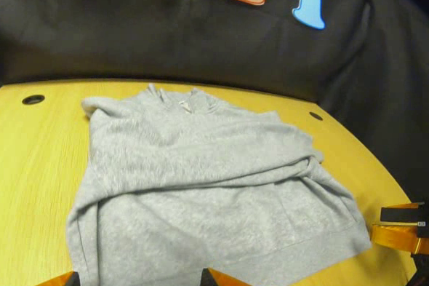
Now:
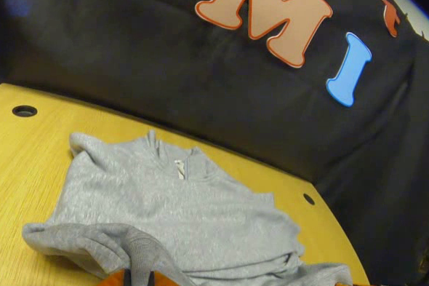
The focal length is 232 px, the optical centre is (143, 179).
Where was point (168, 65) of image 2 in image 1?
[145, 28]
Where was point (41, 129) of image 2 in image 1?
[54, 107]
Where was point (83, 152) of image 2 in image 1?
[97, 110]
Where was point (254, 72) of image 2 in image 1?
[223, 15]
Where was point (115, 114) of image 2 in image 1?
[113, 82]
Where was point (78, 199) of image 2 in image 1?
[105, 141]
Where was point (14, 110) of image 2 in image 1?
[23, 101]
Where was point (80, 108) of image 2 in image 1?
[81, 85]
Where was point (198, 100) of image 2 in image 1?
[182, 52]
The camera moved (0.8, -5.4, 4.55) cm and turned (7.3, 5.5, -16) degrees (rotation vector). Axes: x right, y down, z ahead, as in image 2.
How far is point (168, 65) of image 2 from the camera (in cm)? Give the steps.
Match in image 1: (145, 28)
Lens distortion: too large to triangulate
Depth by eye ~ 44.9 cm
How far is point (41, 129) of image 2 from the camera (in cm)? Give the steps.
Match in image 1: (54, 107)
Lens distortion: too large to triangulate
Depth by eye ~ 38.6 cm
